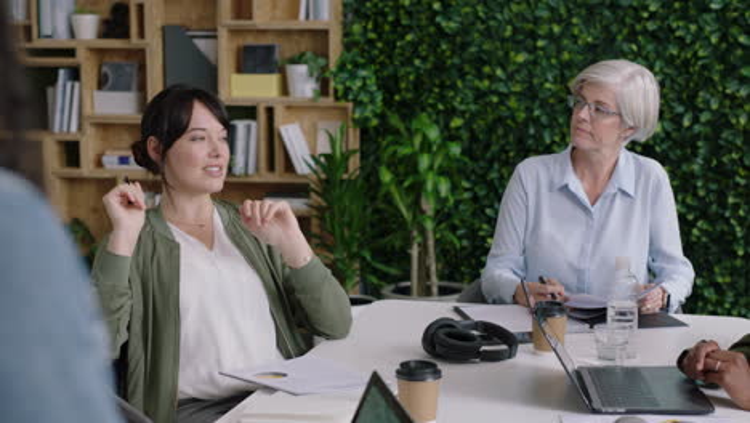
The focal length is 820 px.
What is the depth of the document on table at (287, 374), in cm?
168.4
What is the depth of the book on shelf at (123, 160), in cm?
444.9
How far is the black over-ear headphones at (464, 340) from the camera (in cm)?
184.4
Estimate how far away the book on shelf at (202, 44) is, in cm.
443.0
